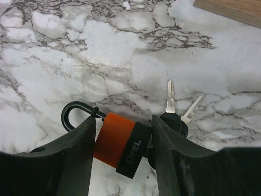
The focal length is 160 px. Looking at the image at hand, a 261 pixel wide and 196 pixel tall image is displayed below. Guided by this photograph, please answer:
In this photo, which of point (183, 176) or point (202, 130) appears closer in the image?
point (183, 176)

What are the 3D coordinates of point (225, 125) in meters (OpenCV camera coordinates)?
(0.090, 0.025, 0.152)

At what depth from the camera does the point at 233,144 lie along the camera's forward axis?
15.2 cm

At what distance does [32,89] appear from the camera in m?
0.173

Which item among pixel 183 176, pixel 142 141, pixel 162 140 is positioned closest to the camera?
pixel 183 176

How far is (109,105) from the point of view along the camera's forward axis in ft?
0.539

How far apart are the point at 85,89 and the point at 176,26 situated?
108 mm

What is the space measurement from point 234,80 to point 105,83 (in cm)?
12.2

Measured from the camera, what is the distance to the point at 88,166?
4.54 inches

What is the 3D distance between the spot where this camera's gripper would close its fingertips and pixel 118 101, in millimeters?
23

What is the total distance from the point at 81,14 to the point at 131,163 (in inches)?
5.84

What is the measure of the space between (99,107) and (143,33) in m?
0.085

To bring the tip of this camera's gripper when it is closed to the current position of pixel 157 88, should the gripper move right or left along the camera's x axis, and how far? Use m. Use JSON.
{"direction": "right", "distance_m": 0.031}

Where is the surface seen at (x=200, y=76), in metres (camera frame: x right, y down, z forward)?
(0.065, -0.021, 0.150)

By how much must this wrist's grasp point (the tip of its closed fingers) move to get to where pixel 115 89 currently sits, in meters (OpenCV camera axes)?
(-0.010, -0.029, 0.013)

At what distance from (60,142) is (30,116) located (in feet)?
0.385

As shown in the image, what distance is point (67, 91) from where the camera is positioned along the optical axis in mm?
169

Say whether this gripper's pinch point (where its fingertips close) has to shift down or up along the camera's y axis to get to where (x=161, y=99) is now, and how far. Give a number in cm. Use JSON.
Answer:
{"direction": "up", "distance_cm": 1.9}

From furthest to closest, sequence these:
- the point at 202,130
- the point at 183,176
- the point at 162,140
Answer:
the point at 202,130, the point at 162,140, the point at 183,176

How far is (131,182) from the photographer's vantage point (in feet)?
0.555

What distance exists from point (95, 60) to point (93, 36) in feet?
0.077

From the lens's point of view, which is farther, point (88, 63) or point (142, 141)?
point (88, 63)

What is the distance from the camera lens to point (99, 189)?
0.175m

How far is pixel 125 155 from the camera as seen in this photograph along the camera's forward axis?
0.431ft

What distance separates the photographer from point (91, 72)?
164 mm

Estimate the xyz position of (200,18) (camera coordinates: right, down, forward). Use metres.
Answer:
(0.063, -0.074, 0.146)

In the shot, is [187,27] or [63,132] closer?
[187,27]
